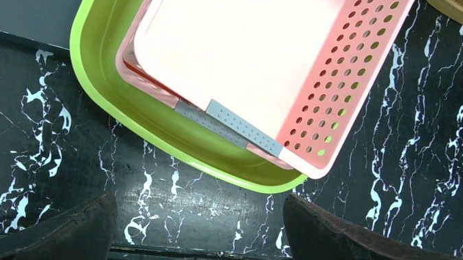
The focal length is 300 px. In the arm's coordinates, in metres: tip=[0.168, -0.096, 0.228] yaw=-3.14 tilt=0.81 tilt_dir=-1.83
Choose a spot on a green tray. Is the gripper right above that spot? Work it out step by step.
Green tray: pixel (97, 52)
Spot straight below the gripper: (154, 162)
Gap right in the image ≈ -0.060 m
Gap up in the image ≈ 0.117 m
Image right, in the arm's axes = (cos(yaw), sin(yaw)) = (cos(-3.14), sin(-3.14)) = (-1.000, -0.002)
Image up, in the arm's axes = (-sin(yaw), cos(yaw)) = (0.002, -1.000)
Move = gap right * image right + gap up * image up = -0.060 * (-1.000, -0.002) + 0.117 * (0.002, -1.000) = (0.060, -0.117) m
New position = tip + move = (0.168, -0.096) + (0.060, -0.117) = (0.228, -0.213) m
Length of the move = sqrt(0.060^2 + (-0.117)^2) = 0.131 m
Lined up (within 0.02 m)? 0.131 >= 0.02, so no
